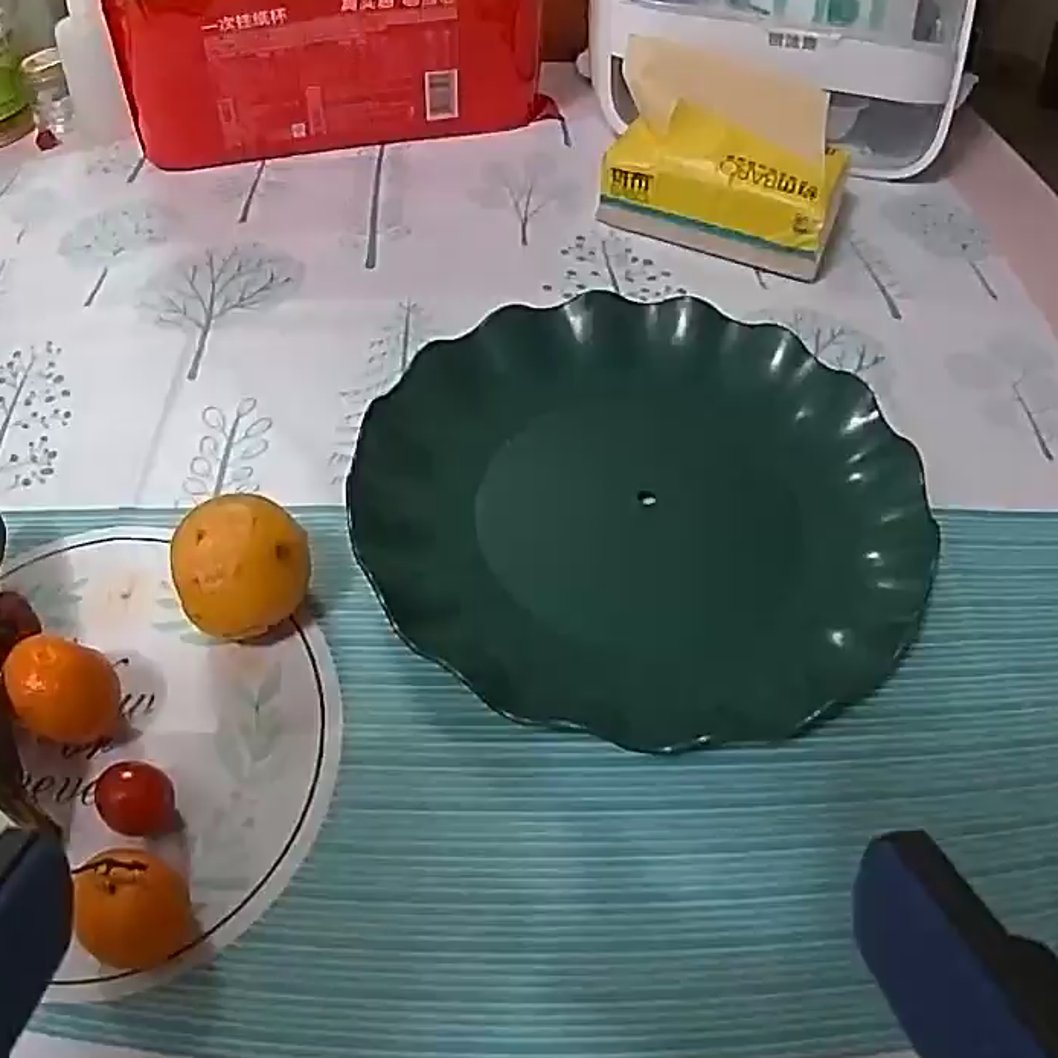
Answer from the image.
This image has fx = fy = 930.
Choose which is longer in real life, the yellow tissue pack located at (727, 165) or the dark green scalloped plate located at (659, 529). dark green scalloped plate
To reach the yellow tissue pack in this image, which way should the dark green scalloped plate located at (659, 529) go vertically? up
